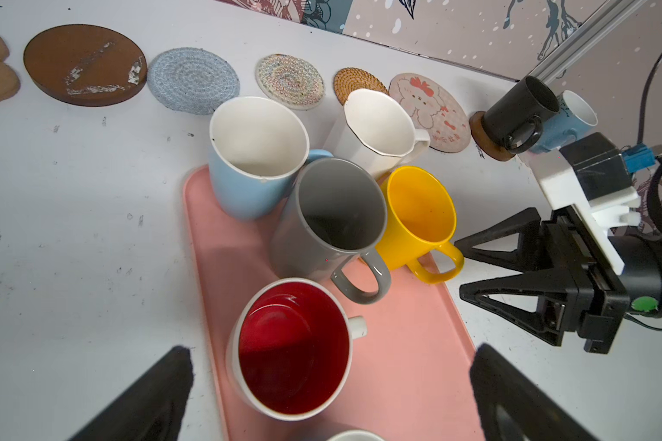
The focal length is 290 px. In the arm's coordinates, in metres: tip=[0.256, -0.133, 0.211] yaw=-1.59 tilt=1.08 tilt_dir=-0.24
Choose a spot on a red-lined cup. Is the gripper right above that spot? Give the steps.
Red-lined cup: at (294, 351)
Spot straight below the gripper: (242, 380)
Offset right in the picture ≈ 0.044 m
Offset up in the picture ≈ 0.021 m
Picture right, in the arm's axes = (cos(yaw), sin(yaw)) = (cos(-1.59), sin(-1.59)) = (-0.019, -1.000)
Picture up, in the arm's axes = (-sin(yaw), cos(yaw)) = (1.000, -0.019)
Move = offset right × picture right + offset up × picture up = 0.044 × (-0.019, -1.000) + 0.021 × (1.000, -0.019) = (0.020, -0.044) m
New position = tip + move = (0.256, -0.133) + (0.020, -0.044) = (0.276, -0.177) m
Distance to move = √(0.020² + (-0.044)²) = 0.048 m
Lined up (within 0.02 m)? 0.048 ≥ 0.02, so no
